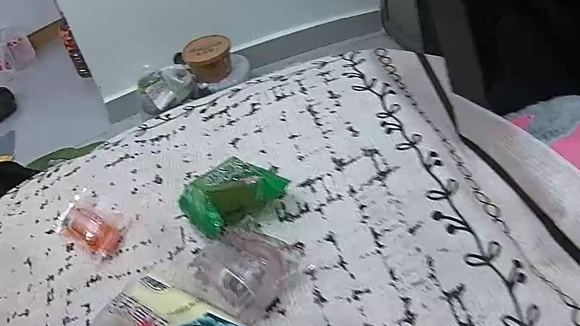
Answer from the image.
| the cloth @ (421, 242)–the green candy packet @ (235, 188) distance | 10 cm |
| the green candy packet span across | 3 cm |
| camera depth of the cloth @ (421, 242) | 22 cm |
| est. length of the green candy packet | 5 cm |
